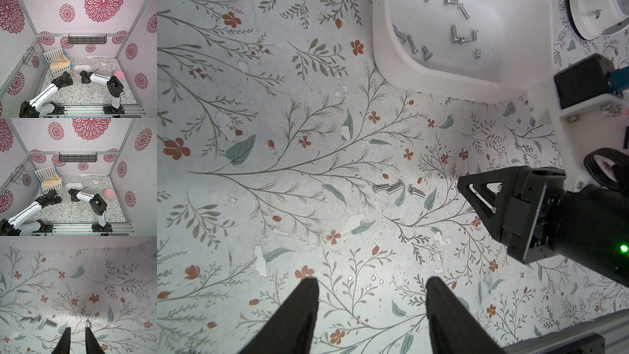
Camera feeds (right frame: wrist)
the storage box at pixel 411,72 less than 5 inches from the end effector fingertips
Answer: No.
